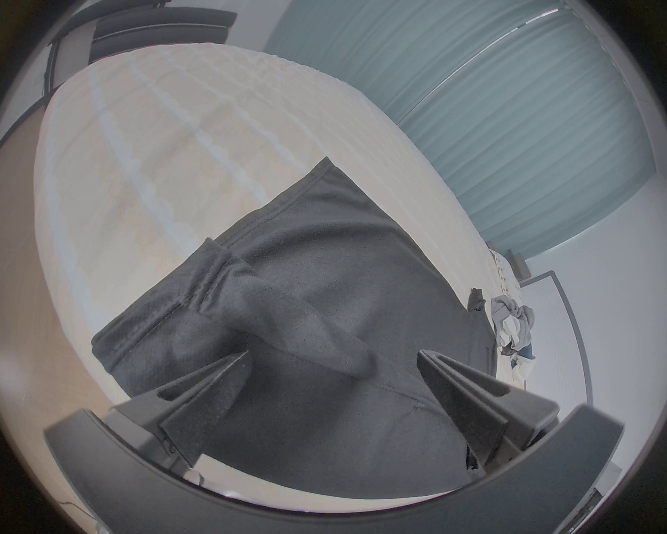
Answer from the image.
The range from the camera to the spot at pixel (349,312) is 144 mm.
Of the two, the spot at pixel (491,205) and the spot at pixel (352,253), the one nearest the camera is the spot at pixel (352,253).
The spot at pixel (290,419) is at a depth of 89 mm.
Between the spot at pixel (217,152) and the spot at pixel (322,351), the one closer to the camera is the spot at pixel (322,351).
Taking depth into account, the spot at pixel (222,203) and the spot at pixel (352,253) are 124 mm apart.
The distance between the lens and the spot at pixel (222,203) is 128 mm.
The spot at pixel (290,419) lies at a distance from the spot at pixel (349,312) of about 89 mm.
